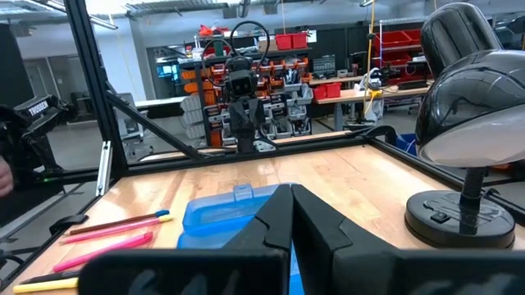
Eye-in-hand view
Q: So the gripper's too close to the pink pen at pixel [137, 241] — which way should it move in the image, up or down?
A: up
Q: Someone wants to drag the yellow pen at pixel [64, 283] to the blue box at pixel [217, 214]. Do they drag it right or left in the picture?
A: right
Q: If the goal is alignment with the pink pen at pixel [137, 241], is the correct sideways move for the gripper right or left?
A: left
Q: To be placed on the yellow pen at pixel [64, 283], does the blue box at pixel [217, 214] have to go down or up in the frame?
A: down
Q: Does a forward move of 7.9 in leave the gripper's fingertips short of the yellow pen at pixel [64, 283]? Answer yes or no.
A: no
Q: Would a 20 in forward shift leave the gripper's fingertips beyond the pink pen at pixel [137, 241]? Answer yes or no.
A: yes
